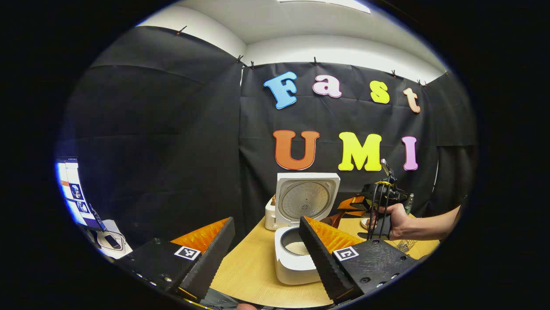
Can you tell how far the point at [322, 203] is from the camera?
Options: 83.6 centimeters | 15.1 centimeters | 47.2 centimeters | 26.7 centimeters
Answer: 47.2 centimeters
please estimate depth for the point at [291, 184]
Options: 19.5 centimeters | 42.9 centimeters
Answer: 42.9 centimeters
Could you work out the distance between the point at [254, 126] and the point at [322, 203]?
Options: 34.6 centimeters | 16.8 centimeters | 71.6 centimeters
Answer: 71.6 centimeters
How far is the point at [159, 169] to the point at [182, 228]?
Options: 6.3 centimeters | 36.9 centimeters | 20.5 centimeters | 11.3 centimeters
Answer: 36.9 centimeters
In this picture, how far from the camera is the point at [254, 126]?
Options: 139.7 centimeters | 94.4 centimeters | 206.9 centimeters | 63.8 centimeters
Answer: 94.4 centimeters
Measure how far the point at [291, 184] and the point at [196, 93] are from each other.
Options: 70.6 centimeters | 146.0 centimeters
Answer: 70.6 centimeters
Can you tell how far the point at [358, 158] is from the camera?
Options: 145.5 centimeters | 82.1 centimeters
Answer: 82.1 centimeters
